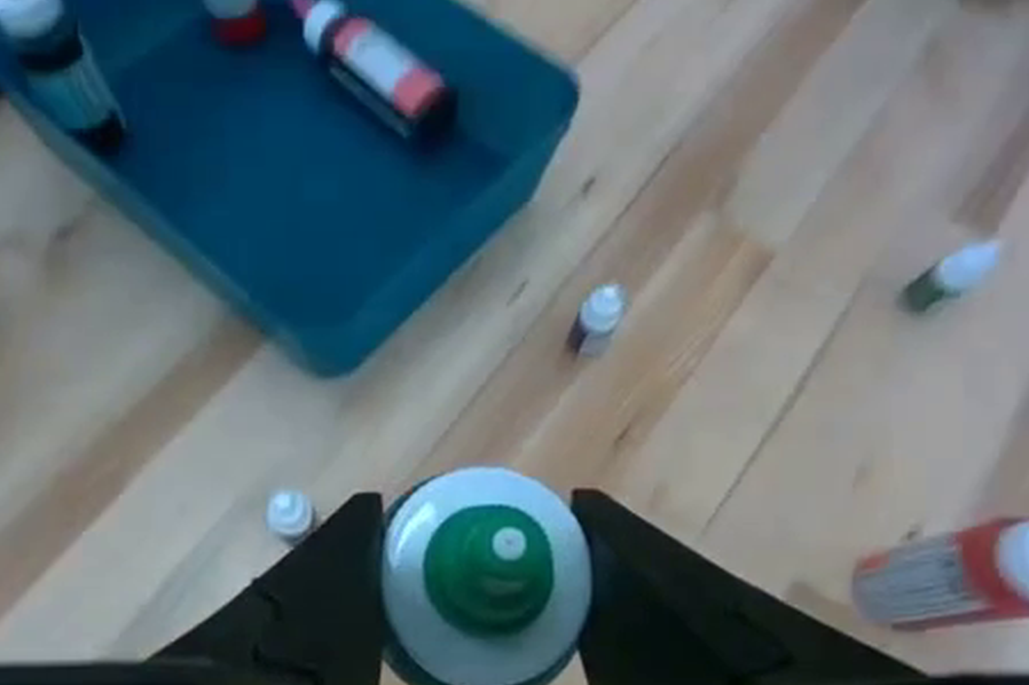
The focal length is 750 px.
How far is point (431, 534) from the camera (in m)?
0.091
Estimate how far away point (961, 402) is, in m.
0.365
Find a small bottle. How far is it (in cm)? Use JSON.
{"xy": [1004, 569], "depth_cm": 25.0}
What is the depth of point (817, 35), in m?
0.454
